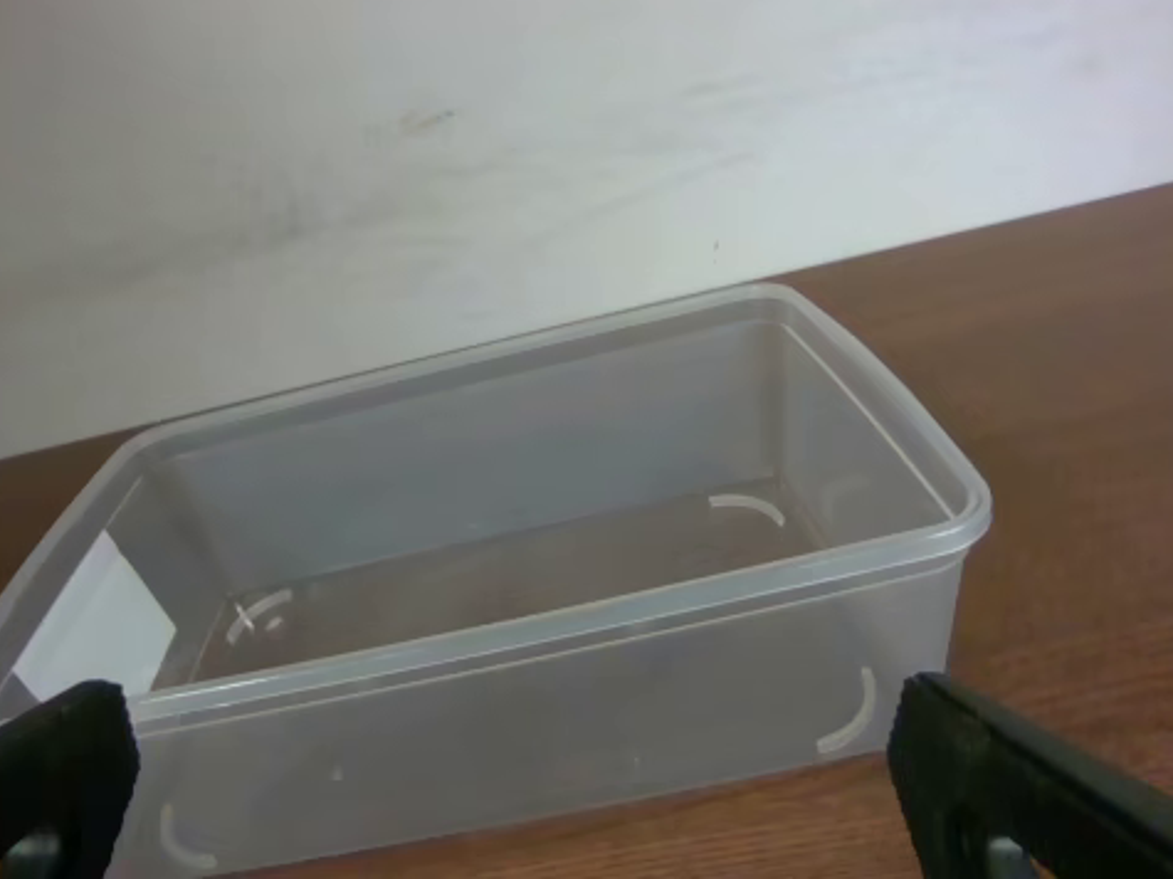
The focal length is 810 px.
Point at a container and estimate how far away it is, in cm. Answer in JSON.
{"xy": [529, 579], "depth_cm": 37.8}
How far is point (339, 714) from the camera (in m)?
0.227
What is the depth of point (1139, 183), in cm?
58.5
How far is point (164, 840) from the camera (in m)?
0.272
